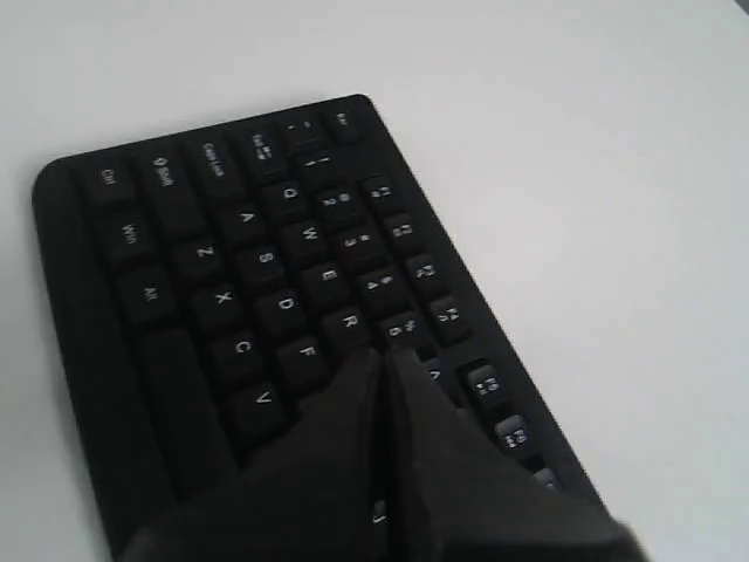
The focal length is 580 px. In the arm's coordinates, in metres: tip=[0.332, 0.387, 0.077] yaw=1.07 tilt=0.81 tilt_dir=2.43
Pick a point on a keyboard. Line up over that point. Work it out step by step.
Keyboard: at (222, 258)
Where the gripper would land: (315, 462)
Offset right in the picture ≈ -0.040 m
Offset up in the picture ≈ 0.066 m
Picture right, in the arm's axes = (cos(yaw), sin(yaw)) = (cos(1.07), sin(1.07)) = (0.480, 0.877)
Picture up, in the arm's axes = (-sin(yaw), cos(yaw)) = (-0.877, 0.480)
Move = offset right × picture right + offset up × picture up = -0.040 × (0.480, 0.877) + 0.066 × (-0.877, 0.480) = (-0.077, -0.003) m
New position = tip + move = (0.332, 0.387) + (-0.077, -0.003) = (0.255, 0.384) m
Distance to move = √((-0.077)² + (-0.003)²) = 0.077 m
Lined up to begin with (within 0.02 m)? 0.077 ≥ 0.02, so no
